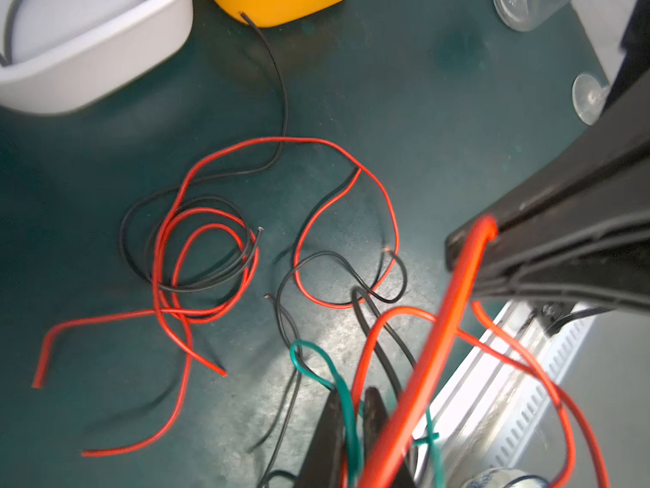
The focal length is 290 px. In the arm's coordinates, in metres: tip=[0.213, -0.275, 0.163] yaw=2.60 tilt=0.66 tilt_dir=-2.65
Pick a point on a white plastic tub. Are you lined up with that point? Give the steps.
White plastic tub: at (84, 67)
Where the gripper would land, going straight down: (350, 410)
Offset right in the image ~ -0.116 m
Offset up in the image ~ 0.148 m
Image right, in the arm's axes = (cos(yaw), sin(yaw)) = (cos(2.60), sin(2.60)) = (-0.857, 0.516)
Image up, in the arm's axes = (-sin(yaw), cos(yaw)) = (-0.516, -0.857)
Move = offset right * image right + offset up * image up = -0.116 * (-0.857, 0.516) + 0.148 * (-0.516, -0.857) = (0.023, -0.187) m
Target = tip + move = (0.213, -0.275) + (0.023, -0.187) = (0.236, -0.462) m
Length of the move = sqrt(0.023**2 + (-0.187)**2) = 0.188 m
Lined up (within 0.02 m)? 0.188 >= 0.02, so no
